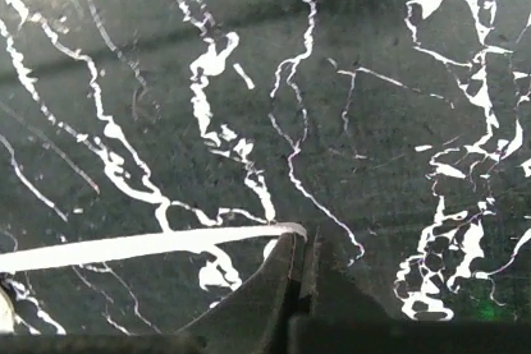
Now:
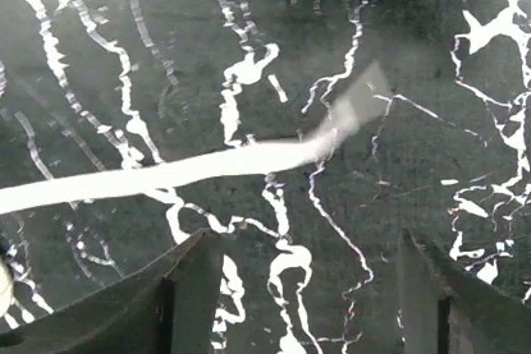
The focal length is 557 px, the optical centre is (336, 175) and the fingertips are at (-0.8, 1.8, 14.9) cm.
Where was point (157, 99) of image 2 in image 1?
[129, 101]
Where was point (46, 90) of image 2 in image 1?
[21, 105]
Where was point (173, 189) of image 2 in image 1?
[157, 189]
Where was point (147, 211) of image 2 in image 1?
[136, 214]
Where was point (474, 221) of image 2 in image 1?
[452, 184]
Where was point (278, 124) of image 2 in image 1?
[249, 111]
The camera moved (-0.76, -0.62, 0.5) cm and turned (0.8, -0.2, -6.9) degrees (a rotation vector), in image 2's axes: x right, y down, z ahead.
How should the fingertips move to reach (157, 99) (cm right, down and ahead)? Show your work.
Match in image 1: (129, 101)
Lens distortion: small
Corrected for the turn = (129, 101) rotated by (-0.8, 0.2, 6.9) degrees = (142, 85)
Disparity in x = 142 − 157 = -15 px
Pixels from centre = 142 − 336 = -194 px
Depth = (focal length × move right − pixels from centre × move ahead) / disparity = (557 × (-0.76) − (-194) × 0.5) / (-15) = (-423.32 − (-97)) / (-15) = -326.32 / (-15) = 21.8 cm
Right of the camera = (x − centre x) × depth / focal length = (157 − 336) × 21.8 / 557 = -7.0 cm
Down from the camera = (y − centre y) × depth / focal length = (99 − 175) × 21.8 / 557 = -3.0 cm
Offset = (right, down, depth) − fingertips = (-7.0, -3.0, 21.8) − (-0.8, 1.8, 14.9) = (-6.2, -4.8, 6.9) cm
If I closed now, would that point be between the fingertips? no
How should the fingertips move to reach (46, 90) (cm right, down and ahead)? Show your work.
Match in image 1: (21, 105)
Lens distortion: small
Corrected for the turn = (21, 105) rotated by (-0.8, 0.2, 6.9) degrees = (34, 76)
Disparity in y = 76 − 90 = -14 px
Pixels from centre = 76 − 175 = -99 px
Depth = (focal length × move down − pixels from centre × move ahead) / disparity = (557 × (-0.62) − (-99) × 0.5) / (-14) = (-345.34 − (-49.5)) / (-14) = -295.84 / (-14) = 21.1 cm
Right of the camera = (x − centre x) × depth / focal length = (46 − 336) × 21.1 / 557 = -11.0 cm
Down from the camera = (y − centre y) × depth / focal length = (90 − 175) × 21.1 / 557 = -3.2 cm
Offset = (right, down, depth) − fingertips = (-11.0, -3.2, 21.1) − (-0.8, 1.8, 14.9) = (-10.2, -5.0, 6.2) cm
If I closed now, would that point be between the fingertips? no
